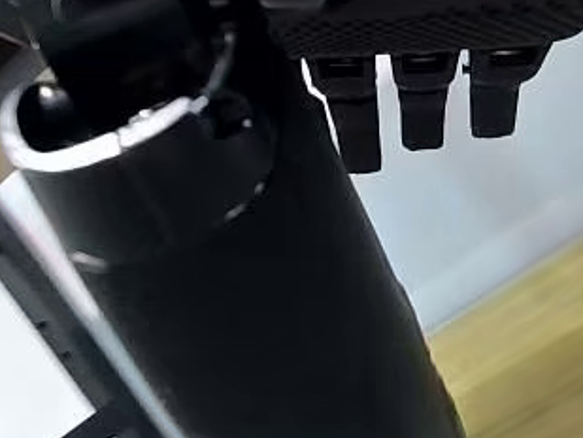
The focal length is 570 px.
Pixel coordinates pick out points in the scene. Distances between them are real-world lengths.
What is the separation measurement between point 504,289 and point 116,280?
307 millimetres

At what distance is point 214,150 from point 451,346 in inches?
12.64

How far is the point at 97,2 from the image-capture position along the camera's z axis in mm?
62

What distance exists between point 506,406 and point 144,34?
0.34 meters

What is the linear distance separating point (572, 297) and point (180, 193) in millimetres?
314

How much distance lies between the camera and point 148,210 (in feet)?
0.22

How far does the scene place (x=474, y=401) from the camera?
351 mm

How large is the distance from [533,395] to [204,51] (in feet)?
1.10

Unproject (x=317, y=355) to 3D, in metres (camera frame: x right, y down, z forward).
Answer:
(0.004, 0.017, 0.073)

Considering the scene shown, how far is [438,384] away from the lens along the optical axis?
0.329ft

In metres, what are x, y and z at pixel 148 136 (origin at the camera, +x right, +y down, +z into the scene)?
(-0.015, -0.009, 0.063)

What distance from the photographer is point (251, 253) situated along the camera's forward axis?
0.07m

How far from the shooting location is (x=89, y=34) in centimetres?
6.3

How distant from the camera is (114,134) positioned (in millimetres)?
65

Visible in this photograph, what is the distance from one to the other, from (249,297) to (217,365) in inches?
0.39

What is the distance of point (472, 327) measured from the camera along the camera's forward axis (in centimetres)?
34.7

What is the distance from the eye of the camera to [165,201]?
2.61 inches

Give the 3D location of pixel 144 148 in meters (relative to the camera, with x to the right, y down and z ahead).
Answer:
(-0.016, -0.008, 0.063)
